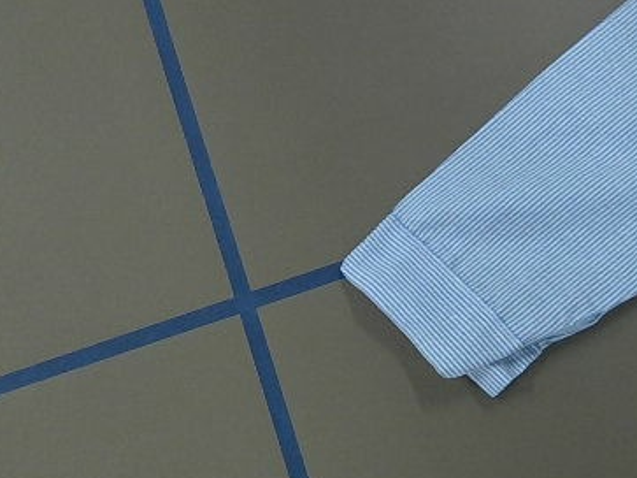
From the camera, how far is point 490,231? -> 451 mm or so.
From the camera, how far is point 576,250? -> 444 mm or so.
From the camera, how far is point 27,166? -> 497 mm or so.
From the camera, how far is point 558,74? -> 464 mm or so.
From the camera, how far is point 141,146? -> 490 mm or so.
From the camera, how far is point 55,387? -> 470 mm or so.
